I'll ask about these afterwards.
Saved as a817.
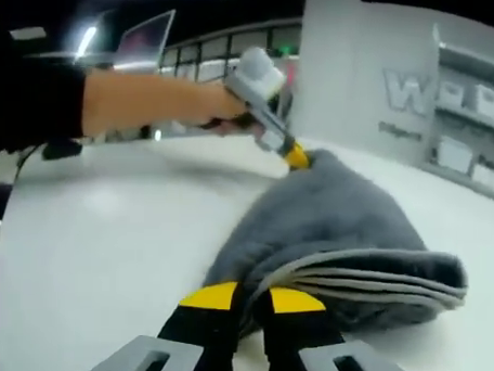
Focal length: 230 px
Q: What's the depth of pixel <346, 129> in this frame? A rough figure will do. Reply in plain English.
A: It's roughly 2.5 metres from the lens.
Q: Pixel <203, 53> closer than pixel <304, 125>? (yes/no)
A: no
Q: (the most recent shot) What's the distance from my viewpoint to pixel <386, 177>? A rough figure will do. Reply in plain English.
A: 0.6 metres from the camera.
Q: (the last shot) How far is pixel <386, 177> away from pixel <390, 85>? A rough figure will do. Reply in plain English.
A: Around 2.3 metres.
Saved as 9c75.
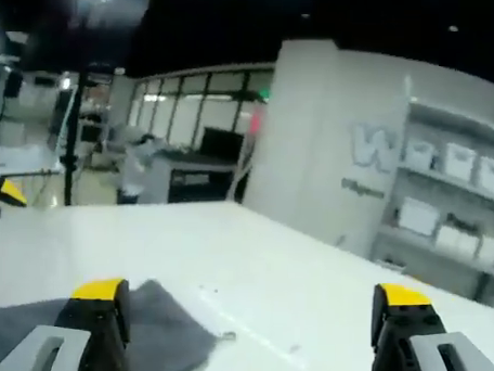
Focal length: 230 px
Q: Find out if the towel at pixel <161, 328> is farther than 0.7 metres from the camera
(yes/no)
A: no
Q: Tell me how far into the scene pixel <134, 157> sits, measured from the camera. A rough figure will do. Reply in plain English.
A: It's roughly 2.4 metres from the lens.
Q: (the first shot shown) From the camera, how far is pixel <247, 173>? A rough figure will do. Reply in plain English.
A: Its depth is about 0.4 metres.
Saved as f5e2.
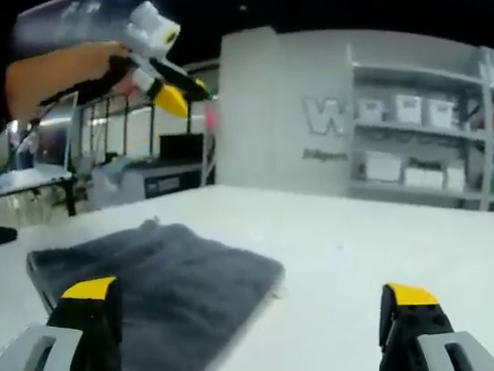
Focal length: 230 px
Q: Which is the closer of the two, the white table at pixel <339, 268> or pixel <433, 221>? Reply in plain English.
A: I'd say the white table at pixel <339, 268>.
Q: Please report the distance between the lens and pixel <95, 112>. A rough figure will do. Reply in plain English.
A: It's about 5.0 metres away.
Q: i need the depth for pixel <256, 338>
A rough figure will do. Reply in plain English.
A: About 0.2 metres from the camera.
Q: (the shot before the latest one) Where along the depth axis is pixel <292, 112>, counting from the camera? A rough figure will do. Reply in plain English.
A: 2.6 metres from the camera.
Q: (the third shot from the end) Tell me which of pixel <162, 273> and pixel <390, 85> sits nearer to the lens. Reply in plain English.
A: The nearer one is pixel <162, 273>.
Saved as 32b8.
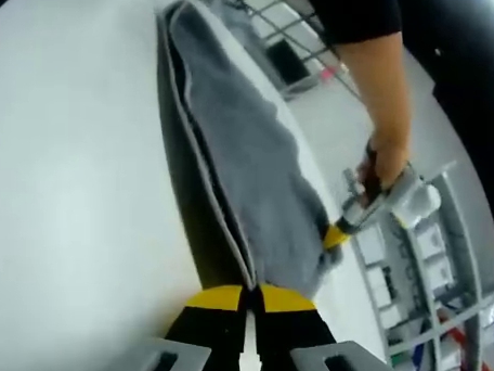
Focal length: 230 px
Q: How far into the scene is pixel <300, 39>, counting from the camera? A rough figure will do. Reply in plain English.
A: 3.6 metres from the camera.
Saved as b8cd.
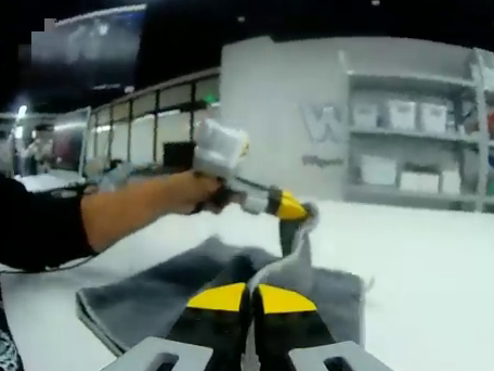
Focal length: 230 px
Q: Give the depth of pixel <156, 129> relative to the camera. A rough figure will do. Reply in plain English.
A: Depth: 4.5 metres.
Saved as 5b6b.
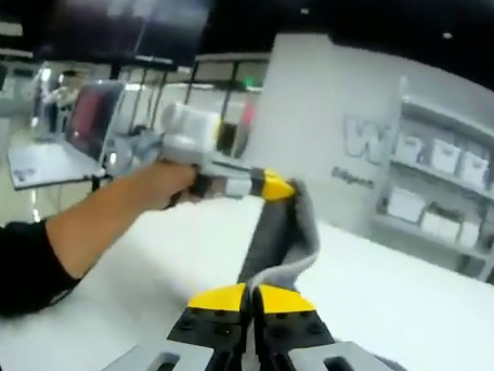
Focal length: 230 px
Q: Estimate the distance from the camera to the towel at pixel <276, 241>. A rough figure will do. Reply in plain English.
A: About 0.3 metres.
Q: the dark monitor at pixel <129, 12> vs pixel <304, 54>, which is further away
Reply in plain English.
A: Pixel <304, 54>, I'd say.
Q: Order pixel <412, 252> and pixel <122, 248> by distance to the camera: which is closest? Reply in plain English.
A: That's pixel <122, 248>.
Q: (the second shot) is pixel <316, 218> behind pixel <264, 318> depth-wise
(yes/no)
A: yes
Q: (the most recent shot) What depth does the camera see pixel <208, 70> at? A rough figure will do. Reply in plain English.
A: That's 4.1 metres.
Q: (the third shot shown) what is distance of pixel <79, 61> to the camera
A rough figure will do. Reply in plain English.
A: It's roughly 0.2 metres from the lens.
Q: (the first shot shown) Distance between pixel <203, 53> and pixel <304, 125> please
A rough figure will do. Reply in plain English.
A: Estimated: 3.4 metres.
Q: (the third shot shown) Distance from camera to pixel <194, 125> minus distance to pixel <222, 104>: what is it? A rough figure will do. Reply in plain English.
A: The gap is 1.0 metres.
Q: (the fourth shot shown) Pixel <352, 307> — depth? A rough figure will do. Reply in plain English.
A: Depth: 0.4 metres.
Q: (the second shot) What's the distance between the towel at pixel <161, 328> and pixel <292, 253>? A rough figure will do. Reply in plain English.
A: Around 0.5 metres, point to point.
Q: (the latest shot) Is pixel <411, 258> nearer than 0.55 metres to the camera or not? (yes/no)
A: no
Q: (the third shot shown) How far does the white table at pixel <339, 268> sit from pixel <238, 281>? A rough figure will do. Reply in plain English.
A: About 0.2 metres apart.
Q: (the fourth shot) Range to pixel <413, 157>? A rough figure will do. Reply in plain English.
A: Pixel <413, 157> sits about 2.2 metres away.
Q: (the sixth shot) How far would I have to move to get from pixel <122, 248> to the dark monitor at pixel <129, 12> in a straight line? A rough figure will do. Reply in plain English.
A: Somewhere around 0.6 metres.
